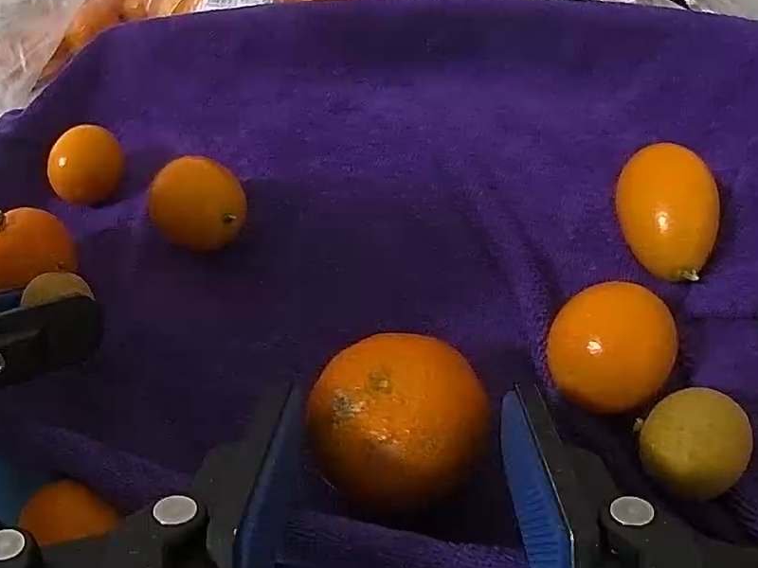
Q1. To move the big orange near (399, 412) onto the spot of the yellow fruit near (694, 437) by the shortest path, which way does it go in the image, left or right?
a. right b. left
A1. a

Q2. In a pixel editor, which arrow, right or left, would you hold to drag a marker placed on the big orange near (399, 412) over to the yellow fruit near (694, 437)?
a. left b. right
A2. b

